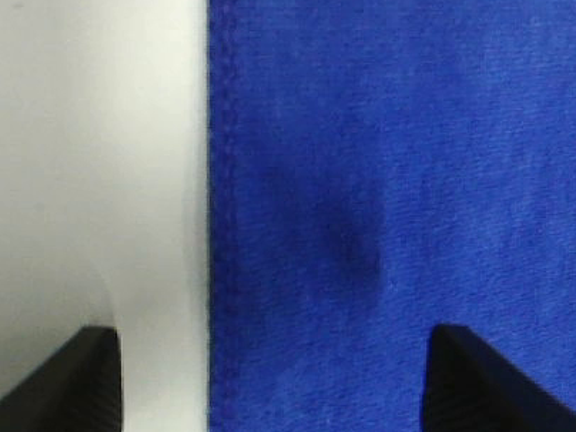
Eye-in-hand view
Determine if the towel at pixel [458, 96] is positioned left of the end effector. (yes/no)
No
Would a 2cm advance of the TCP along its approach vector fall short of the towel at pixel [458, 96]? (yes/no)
Yes
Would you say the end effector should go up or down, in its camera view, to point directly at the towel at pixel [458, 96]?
Up
